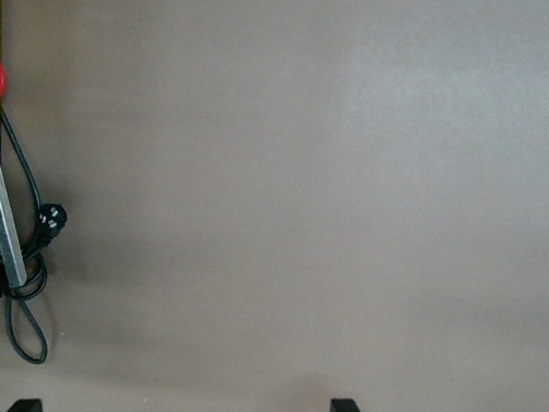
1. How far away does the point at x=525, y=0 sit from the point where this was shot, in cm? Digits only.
56.5
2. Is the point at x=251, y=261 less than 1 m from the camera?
yes
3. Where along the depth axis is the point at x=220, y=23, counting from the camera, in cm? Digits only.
55.5
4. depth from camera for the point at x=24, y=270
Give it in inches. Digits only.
21.5
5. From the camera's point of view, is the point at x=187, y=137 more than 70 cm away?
no
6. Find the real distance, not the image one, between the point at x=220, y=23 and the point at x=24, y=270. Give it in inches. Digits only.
14.2
